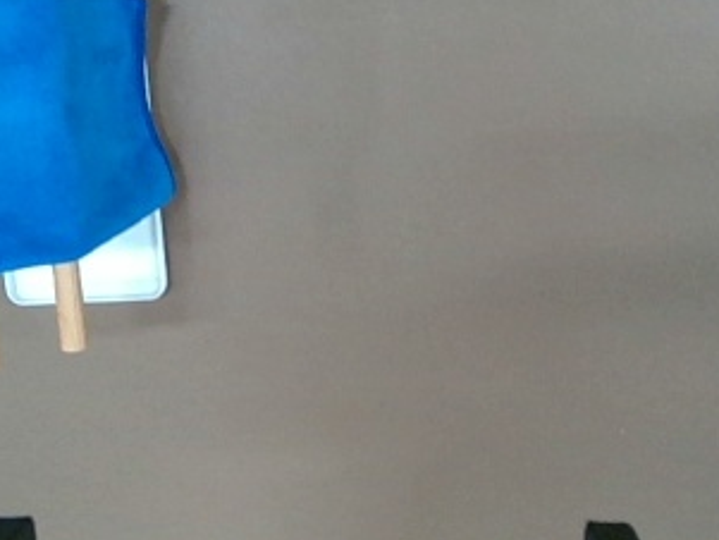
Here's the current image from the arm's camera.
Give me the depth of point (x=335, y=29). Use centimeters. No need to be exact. About 57 centimeters.
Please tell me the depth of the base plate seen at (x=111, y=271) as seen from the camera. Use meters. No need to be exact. About 0.61 meters.
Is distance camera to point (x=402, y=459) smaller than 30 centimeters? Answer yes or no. No.
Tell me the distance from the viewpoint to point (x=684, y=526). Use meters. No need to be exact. About 0.65 meters.
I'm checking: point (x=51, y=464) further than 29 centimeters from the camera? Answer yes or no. Yes.
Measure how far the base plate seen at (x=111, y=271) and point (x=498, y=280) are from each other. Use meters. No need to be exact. About 0.25 meters.
